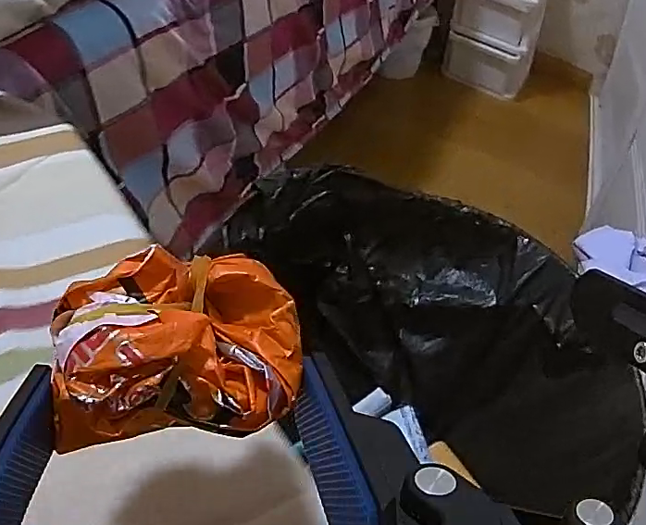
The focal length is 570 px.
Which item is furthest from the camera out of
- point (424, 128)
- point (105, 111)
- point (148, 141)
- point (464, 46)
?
point (464, 46)

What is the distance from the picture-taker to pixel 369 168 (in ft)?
4.483

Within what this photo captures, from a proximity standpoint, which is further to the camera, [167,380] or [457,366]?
[457,366]

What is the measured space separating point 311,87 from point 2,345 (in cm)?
81.4

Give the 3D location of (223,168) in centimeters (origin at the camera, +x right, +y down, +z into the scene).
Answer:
(-12.6, -12.0, 71.4)

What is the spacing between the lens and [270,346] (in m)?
0.112

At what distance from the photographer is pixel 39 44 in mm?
389

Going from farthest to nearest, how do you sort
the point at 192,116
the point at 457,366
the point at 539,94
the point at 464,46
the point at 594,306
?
the point at 539,94
the point at 464,46
the point at 192,116
the point at 457,366
the point at 594,306

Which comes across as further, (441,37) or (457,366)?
(441,37)

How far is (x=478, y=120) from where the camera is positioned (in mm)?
1617

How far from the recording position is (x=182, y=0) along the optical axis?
532 mm

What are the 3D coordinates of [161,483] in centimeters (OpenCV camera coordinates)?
(-4.3, 6.4, 15.0)

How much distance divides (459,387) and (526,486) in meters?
0.087

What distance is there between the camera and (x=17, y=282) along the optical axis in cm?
19.0

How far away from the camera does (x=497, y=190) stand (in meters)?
1.390

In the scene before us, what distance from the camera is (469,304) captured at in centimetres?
37.3

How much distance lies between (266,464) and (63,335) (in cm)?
8.5

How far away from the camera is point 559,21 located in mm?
1804

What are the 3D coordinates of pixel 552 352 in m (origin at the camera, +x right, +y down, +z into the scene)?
(0.152, 0.058, 0.348)

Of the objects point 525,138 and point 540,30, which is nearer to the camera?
point 525,138

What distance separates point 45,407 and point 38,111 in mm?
234

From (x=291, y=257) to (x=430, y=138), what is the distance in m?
1.230

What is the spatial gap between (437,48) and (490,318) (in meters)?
1.619
